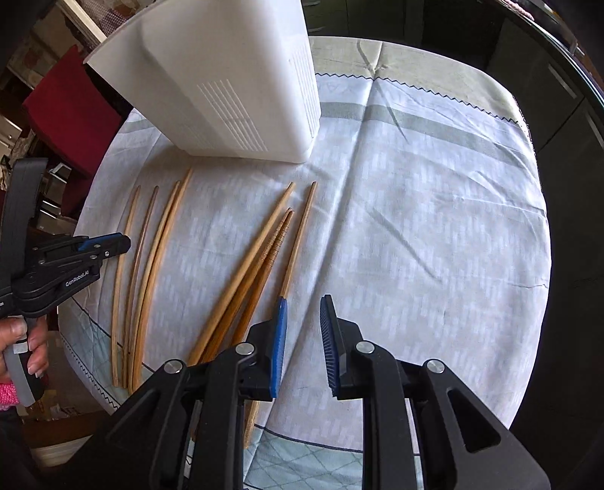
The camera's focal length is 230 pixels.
Input: what's the real distance the tablecloth at 434,226 to the spot at pixel 227,323
Output: ~0.171 metres
Input: Calculate the distance from the spot at pixel 267,248 to the spot at pixel 440,162.
Output: ~0.160 metres
Input: How far does the spot at pixel 316,353 sit from the spot at pixel 273,160?
Output: ~0.156 metres
Input: What depth does the camera see the tablecloth at 434,226 at?
Output: ~0.152 metres
Input: Please tell me the depth of the spot at pixel 440,162 as seen from the camera.
Output: ~0.161 metres
Input: 0.2 metres: is the spot at pixel 271,344 farther than that from the camera? True or false?
Output: False
Input: Guess how far the spot at pixel 227,323 is from the lens.
Output: ~0.164 metres
